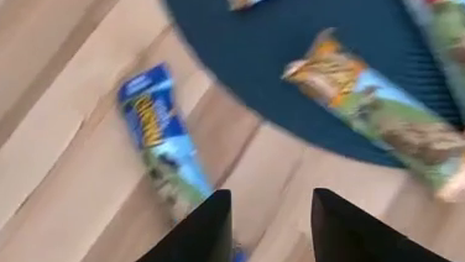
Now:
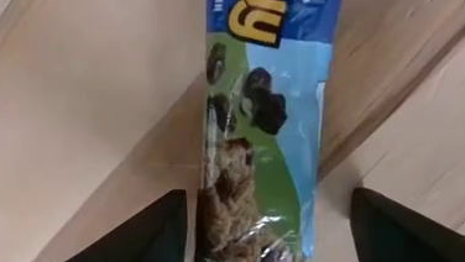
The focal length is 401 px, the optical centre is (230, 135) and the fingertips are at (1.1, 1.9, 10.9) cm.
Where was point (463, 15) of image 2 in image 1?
[248, 132]
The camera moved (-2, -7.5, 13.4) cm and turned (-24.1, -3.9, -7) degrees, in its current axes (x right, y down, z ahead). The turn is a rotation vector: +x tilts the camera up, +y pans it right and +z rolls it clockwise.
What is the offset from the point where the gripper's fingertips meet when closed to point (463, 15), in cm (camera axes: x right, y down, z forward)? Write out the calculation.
In image 1: (248, 132)
Lens distortion: small
Corrected for the turn = (248, 132) rotated by (24.1, 3.9, 7) degrees = (290, -44)
Parallax in x = 290 - 463 = -173 px
Pixels from centre = 290 - 230 = 60 px
Depth = (focal length × move right - pixels from centre × move ahead) / parallax = (401 × (-2) - 60 × 13.4) / (-173) = (-802 - 804) / (-173) = -1606 / (-173) = 9.3 cm
Right of the camera = (x - centre x) × depth / focal length = (463 - 230) × 9.3 / 401 = 5.4 cm
Down from the camera = (y - centre y) × depth / focal length = (15 - 135) × 9.3 / 401 = -2.8 cm
From the fingertips = (right, down, depth) - fingertips = (5.4, -2.8, 9.3) - (1.1, 1.9, 10.9) = (4.3, -4.7, -1.6) cm
Between the fingers? no
